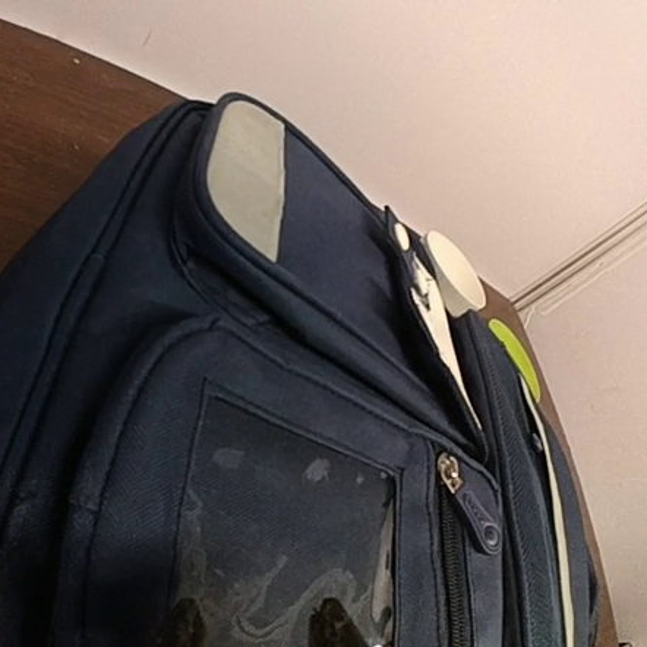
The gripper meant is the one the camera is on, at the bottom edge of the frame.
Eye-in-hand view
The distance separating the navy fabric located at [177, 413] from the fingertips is 5.4 cm.
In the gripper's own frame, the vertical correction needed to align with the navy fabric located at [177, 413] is 2.5 cm up.
